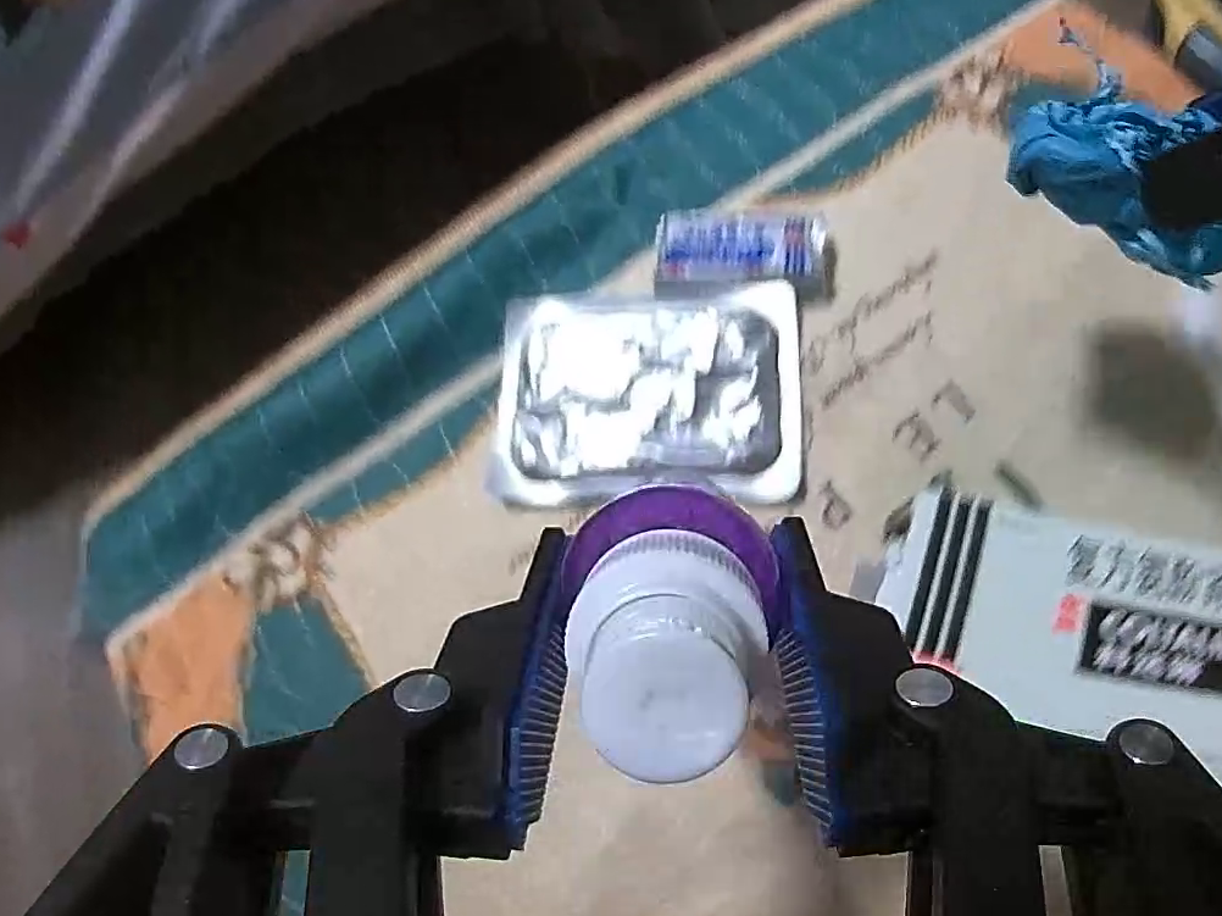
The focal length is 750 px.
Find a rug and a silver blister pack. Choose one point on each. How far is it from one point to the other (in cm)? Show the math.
Rug: at (294, 551), depth ≈ 23.2 cm
Silver blister pack: at (618, 392), depth ≈ 23.2 cm
Offset across the image ≈ 12.8 cm
Depth offset = 23.2 - 23.2 = 0.0 cm
Distance = √(offset across the image² + depth offset²) = √(12.8² + 0.0²) = 12.8 cm
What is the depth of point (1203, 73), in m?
0.247
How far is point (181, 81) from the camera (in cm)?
35.5
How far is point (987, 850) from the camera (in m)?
0.052
